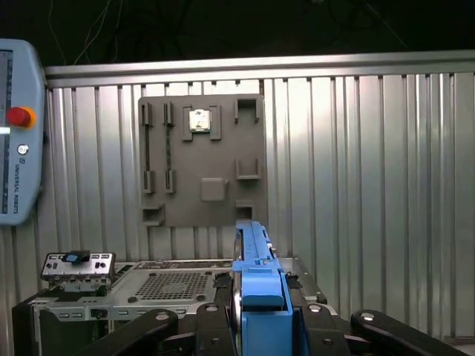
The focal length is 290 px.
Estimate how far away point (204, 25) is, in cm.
129.5
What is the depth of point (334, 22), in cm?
128.7
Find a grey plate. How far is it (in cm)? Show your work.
Pixel: (201, 159)
Opposite edges: (201, 95), (205, 226)
Span in pixels = √((205 − 201)² + (226 − 95)²) = 131 px
Physical span ≈ 21.8 cm
Depth = focal length × physical span / span in pixels = 290 × 21.8 / 131 = 48.3 cm
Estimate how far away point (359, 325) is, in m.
0.10
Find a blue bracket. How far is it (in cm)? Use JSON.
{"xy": [262, 285], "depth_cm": 12.5}
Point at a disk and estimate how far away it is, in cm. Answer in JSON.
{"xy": [253, 245], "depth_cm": 19.4}
